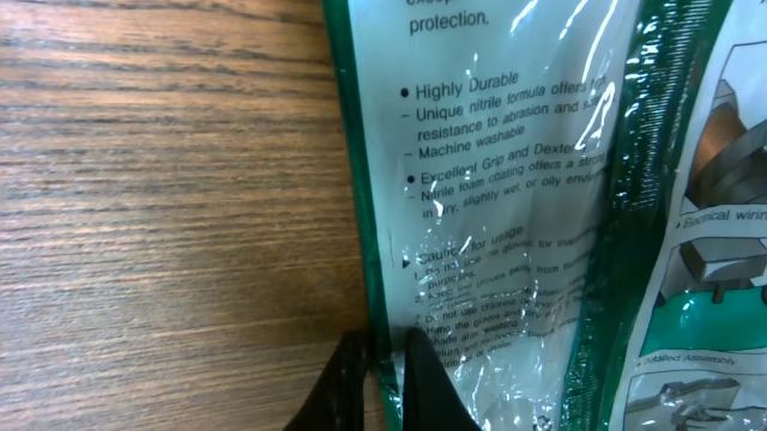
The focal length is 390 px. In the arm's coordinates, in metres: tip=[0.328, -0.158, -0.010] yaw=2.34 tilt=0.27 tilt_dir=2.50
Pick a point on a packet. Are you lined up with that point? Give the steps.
Packet: pixel (481, 79)
Spot straight below the gripper: (379, 354)
Error right in the image ≈ 0.019 m
Error up in the image ≈ 0.064 m
Image right, in the arm's axes = (cos(yaw), sin(yaw)) = (cos(2.34), sin(2.34)) = (-0.696, 0.718)
Image up, in the arm's axes = (-sin(yaw), cos(yaw)) = (-0.718, -0.696)
Move = error right × image right + error up × image up = 0.019 × (-0.696, 0.718) + 0.064 × (-0.718, -0.696) = (-0.059, -0.031) m
Goal = tip + move = (0.328, -0.158) + (-0.059, -0.031) = (0.269, -0.189) m
Length of the move = √((-0.059)² + (-0.031)²) = 0.067 m
Lined up (within 0.02 m)? 0.067 ≥ 0.02, so no
